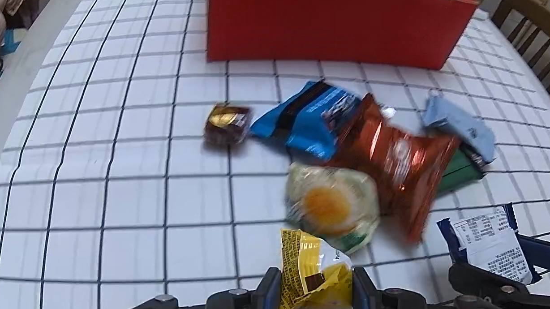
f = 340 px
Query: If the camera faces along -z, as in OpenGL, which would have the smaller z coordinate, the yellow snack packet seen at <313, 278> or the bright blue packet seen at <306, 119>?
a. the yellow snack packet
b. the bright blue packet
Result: b.
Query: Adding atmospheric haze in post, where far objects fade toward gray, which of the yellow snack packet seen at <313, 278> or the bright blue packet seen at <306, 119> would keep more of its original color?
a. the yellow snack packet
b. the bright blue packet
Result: a.
